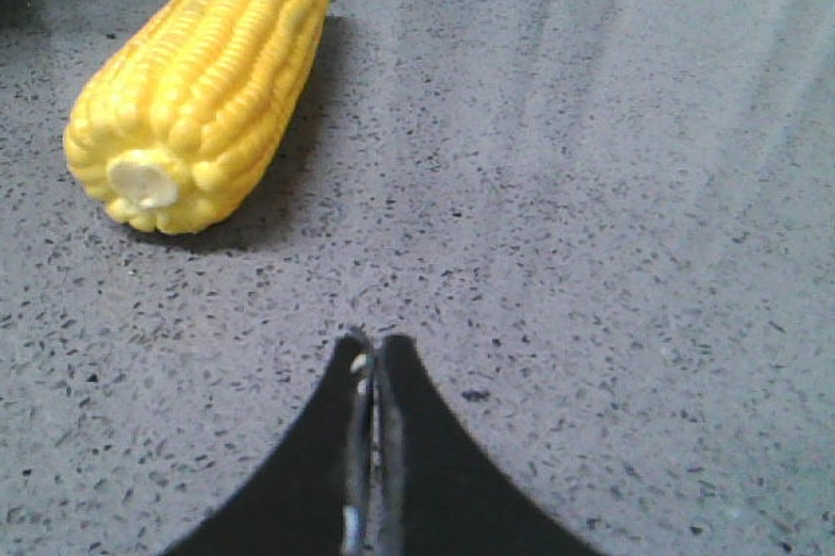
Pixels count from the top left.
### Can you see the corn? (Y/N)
Y

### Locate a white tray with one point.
I can't answer that: there isn't a white tray in the photo.

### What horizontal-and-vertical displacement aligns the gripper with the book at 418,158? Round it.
I can't see the book here.

